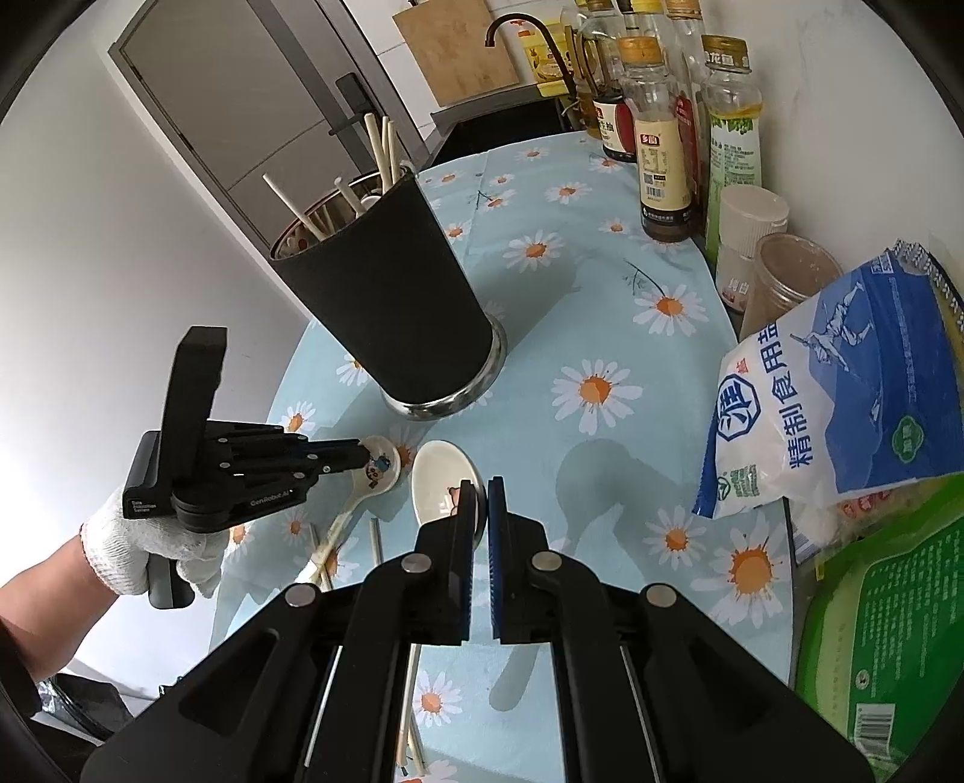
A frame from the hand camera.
the tall black utensil holder real width:
0.096 meters.
sensor-to-tall black utensil holder distance:
0.200 meters.
real distance the white ceramic spoon seen at (x=383, y=468) to the tall black utensil holder seen at (x=386, y=283):
0.143 meters.
